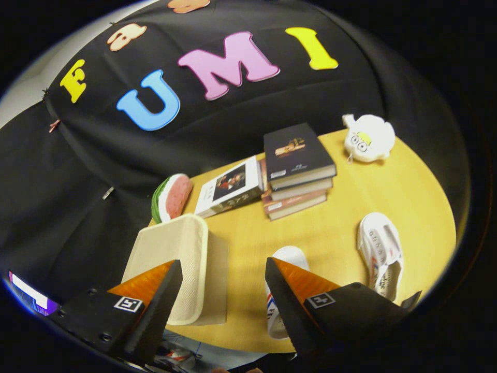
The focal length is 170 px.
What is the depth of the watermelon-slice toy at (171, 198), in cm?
71.5
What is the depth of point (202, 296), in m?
0.23
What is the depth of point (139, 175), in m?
1.00
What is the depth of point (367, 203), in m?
0.31
